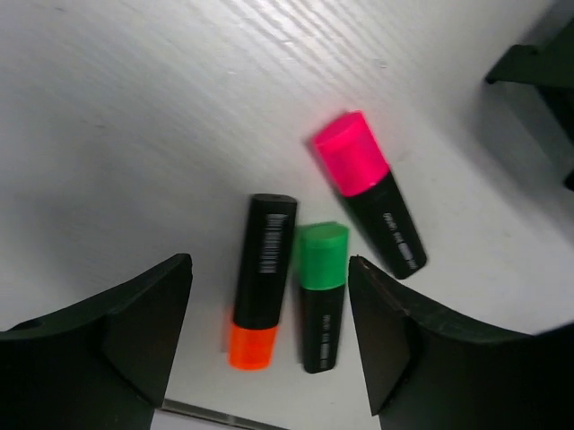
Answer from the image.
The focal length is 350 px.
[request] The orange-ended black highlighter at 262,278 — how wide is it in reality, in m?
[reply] My estimate is 0.024 metres.
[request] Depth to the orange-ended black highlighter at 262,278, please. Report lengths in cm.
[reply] I'd say 17.8 centimetres.
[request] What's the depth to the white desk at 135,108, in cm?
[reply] About 14.2 centimetres.
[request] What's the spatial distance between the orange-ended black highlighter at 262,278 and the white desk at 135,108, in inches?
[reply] They're about 3.8 inches apart.
